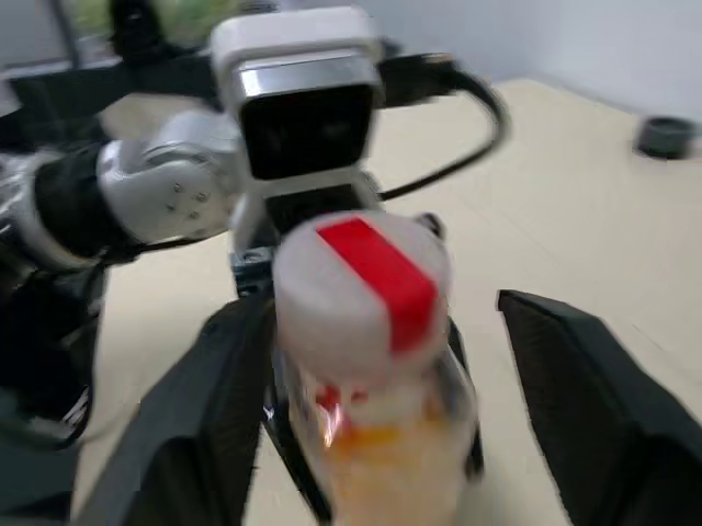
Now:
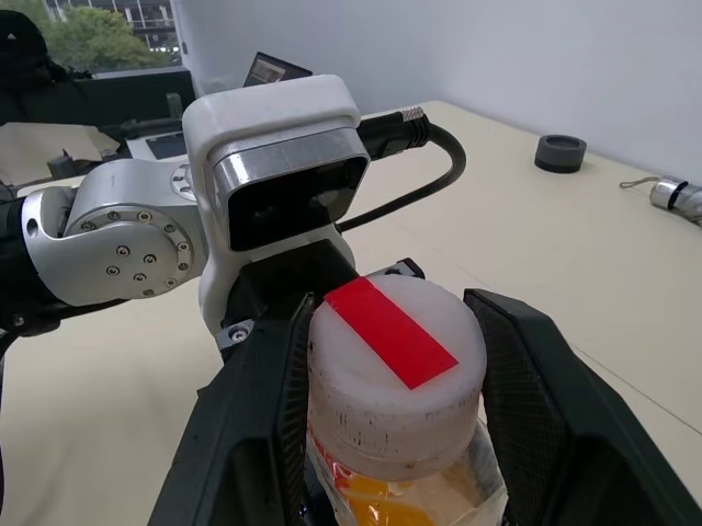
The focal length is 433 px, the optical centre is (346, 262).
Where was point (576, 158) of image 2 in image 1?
[682, 142]
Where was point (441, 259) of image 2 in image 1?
[511, 242]
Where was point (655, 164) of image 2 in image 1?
out of view
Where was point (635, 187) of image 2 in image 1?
out of view
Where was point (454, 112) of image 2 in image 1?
[551, 90]
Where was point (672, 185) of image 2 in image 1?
out of view
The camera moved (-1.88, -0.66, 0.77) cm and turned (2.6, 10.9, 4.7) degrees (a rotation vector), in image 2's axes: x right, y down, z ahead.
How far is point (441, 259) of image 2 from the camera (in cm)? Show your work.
In image 1: (511, 242)
Lens distortion: small
Without the rotation = (511, 242) rotated by (-2.6, -10.9, -4.7) degrees = (421, 253)
Disparity in x = 421 − 441 = -20 px
Pixels from centre = 421 − 346 = 75 px
Depth = (focal length × move right − pixels from centre × move ahead) / disparity = (433 × (-1.88) − 75 × 0.77) / (-20) = (-814.04 − 57.75) / (-20) = -871.79 / (-20) = 43.6 cm
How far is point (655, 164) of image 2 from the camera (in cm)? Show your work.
In image 1: out of view, so can't triangulate
Depth ≈ 60.0 cm
